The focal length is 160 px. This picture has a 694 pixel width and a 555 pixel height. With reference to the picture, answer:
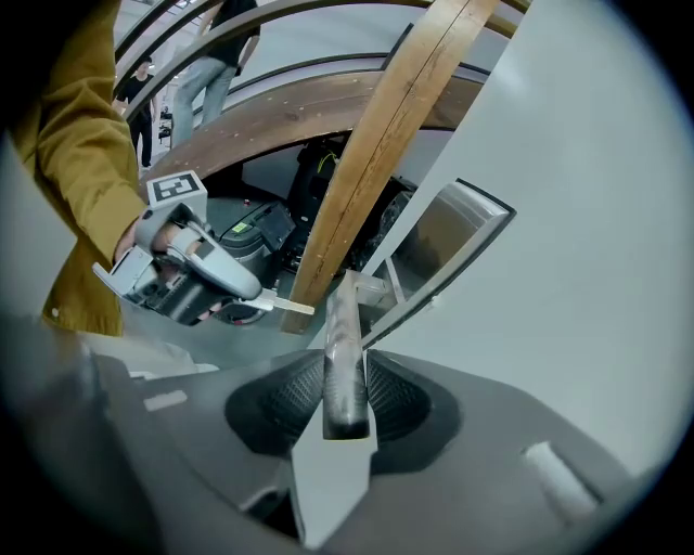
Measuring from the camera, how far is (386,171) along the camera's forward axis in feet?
1.397

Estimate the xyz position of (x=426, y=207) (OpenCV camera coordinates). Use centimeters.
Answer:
(8.1, -7.0, 15.3)

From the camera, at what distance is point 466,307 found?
0.091 metres

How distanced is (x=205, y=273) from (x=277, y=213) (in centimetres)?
85.8

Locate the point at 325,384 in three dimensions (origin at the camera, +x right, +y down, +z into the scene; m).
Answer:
(-0.016, 0.076, 0.102)

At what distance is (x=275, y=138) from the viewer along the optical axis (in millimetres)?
455

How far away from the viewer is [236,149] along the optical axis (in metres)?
0.456

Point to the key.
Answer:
[284, 307]

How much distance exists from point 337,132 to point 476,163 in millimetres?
555

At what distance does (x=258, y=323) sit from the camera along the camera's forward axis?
42.73 inches

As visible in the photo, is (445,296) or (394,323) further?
(394,323)

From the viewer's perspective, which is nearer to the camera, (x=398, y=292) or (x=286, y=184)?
(x=398, y=292)

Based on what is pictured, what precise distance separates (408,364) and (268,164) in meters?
1.430

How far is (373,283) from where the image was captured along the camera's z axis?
0.514ft

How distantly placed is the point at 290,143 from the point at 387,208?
2.670 feet

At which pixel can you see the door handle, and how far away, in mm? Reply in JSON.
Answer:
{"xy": [345, 337], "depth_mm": 117}

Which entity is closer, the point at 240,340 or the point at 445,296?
the point at 445,296

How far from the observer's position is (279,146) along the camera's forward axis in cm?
48.4

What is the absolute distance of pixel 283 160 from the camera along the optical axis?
1.020 meters
